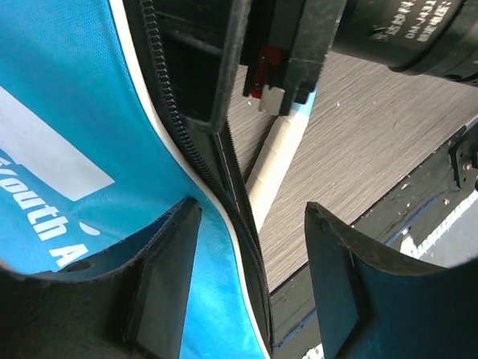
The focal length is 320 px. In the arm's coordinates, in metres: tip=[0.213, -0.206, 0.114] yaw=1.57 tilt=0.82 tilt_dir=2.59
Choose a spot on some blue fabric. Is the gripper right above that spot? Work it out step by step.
Blue fabric: at (63, 67)
Going straight down, the gripper lands at: (185, 168)
Gap right in the picture ~ -0.070 m
Gap up in the picture ~ 0.060 m
Picture right, in the arm's axes = (cos(yaw), sin(yaw)) = (cos(1.57), sin(1.57)) = (0.001, 1.000)
Picture up, in the arm's axes = (-sin(yaw), cos(yaw)) = (-1.000, 0.001)
Move = gap right * picture right + gap up * picture up = -0.070 * (0.001, 1.000) + 0.060 * (-1.000, 0.001) = (-0.060, -0.070) m
Goal = tip + move = (0.213, -0.206) + (-0.060, -0.070) = (0.153, -0.276) m
Distance to move = sqrt((-0.060)**2 + (-0.070)**2) = 0.092 m
Lined up (within 0.02 m)? 0.092 >= 0.02, so no
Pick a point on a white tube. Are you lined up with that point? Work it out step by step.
White tube: at (281, 145)
Going straight down, the gripper lands at: (185, 168)
Gap right in the picture ~ 0.071 m
Gap up in the picture ~ 0.015 m
Picture right, in the arm's axes = (cos(yaw), sin(yaw)) = (cos(1.57), sin(1.57)) = (0.001, 1.000)
Picture up, in the arm's axes = (-sin(yaw), cos(yaw)) = (-1.000, 0.001)
Move = gap right * picture right + gap up * picture up = 0.071 * (0.001, 1.000) + 0.015 * (-1.000, 0.001) = (-0.015, 0.071) m
Goal = tip + move = (0.213, -0.206) + (-0.015, 0.071) = (0.198, -0.135) m
Distance to move = sqrt((-0.015)**2 + 0.071**2) = 0.073 m
Lined up (within 0.02 m)? 0.073 >= 0.02, so no
